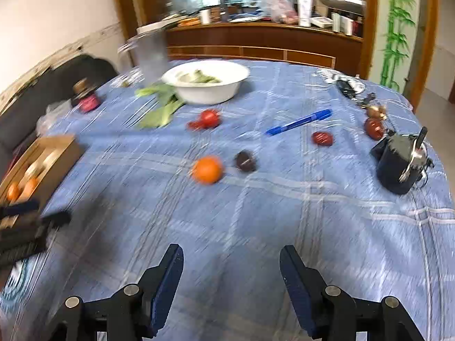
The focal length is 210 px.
Operator: Looking at the gripper camera image, is the dark fruit at (245, 160) narrower than 1 centimetre?
Robot: No.
Operator: Please say which way the blue pen at (299, 122) must be moved horizontally for it to be centred in this photo.
Robot: Left.
